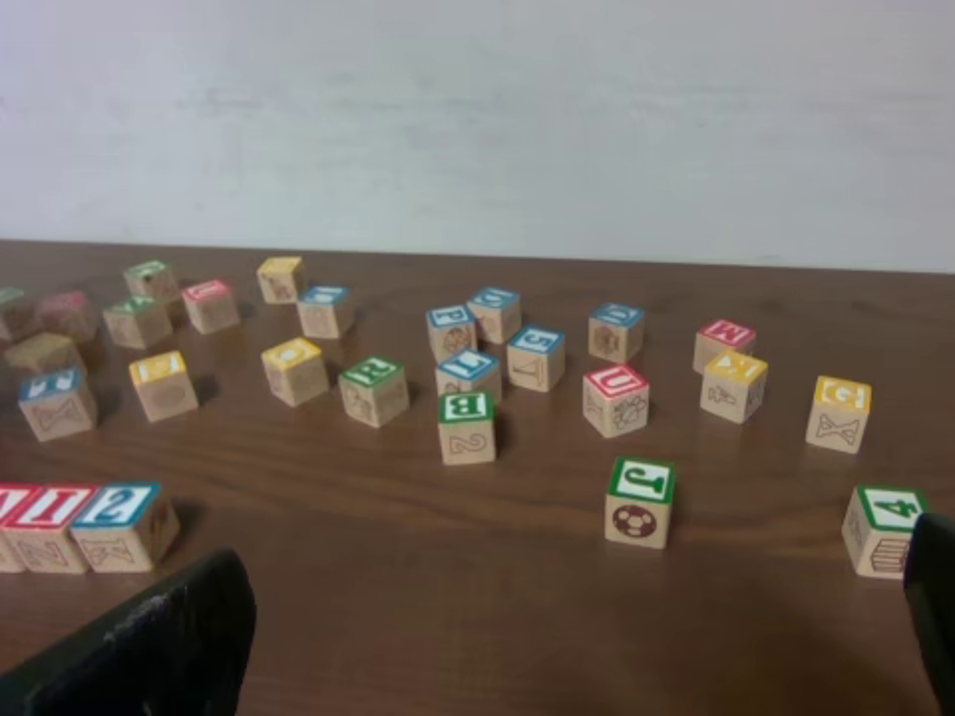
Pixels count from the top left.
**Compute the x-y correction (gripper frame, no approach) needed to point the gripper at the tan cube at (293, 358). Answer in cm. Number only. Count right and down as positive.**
-17.4, 10.4

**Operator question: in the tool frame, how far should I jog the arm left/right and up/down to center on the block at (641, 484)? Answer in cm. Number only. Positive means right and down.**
3.9, 11.6

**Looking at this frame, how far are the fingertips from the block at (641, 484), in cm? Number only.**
22.4

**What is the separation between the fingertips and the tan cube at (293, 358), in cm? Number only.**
36.5

